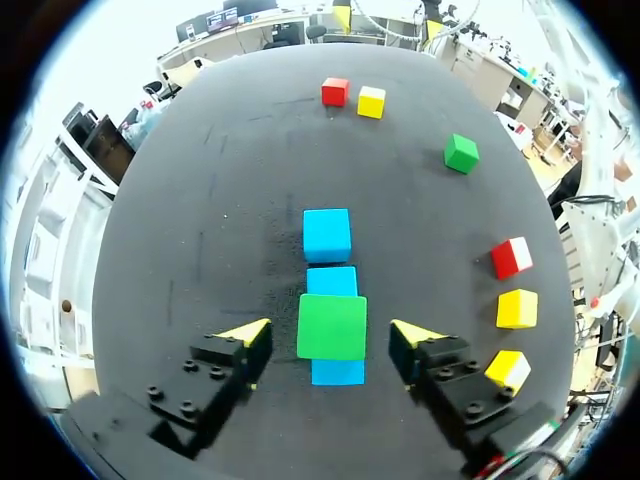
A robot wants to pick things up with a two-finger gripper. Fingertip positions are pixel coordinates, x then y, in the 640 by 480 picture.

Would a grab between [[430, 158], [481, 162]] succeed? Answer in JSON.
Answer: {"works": true}

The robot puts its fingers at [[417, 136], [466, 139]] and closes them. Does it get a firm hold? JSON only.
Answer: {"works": false, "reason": "misses"}

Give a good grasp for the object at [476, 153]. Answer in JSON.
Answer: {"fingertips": [[429, 146], [483, 172]]}

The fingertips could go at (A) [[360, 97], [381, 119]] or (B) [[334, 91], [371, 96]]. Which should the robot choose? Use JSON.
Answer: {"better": "A", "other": "misses"}

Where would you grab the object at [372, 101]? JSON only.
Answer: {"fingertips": [[350, 103], [390, 111]]}

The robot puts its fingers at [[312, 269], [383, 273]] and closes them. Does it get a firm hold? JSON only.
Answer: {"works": false, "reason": "finger_hits_object"}

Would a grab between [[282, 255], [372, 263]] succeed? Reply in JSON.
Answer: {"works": true}

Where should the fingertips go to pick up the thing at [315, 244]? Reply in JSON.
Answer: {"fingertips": [[293, 244], [362, 243]]}

